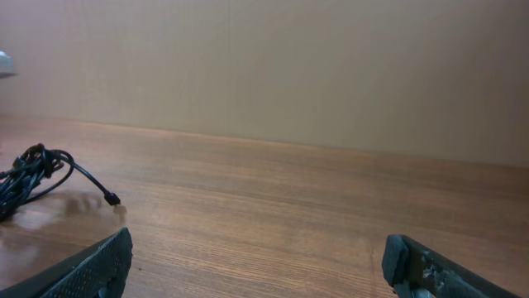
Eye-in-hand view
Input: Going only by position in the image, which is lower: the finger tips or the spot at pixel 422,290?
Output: In the image, the spot at pixel 422,290 appears lower than the finger tips.
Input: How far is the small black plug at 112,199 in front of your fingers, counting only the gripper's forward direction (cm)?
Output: 26.2cm from the fingertips.
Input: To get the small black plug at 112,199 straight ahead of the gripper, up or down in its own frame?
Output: Go down.
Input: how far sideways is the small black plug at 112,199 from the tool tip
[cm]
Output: Just about 22.8cm to the left.
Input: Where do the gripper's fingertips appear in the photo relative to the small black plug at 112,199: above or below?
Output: In the photo, the gripper's fingertips are below the small black plug at 112,199.
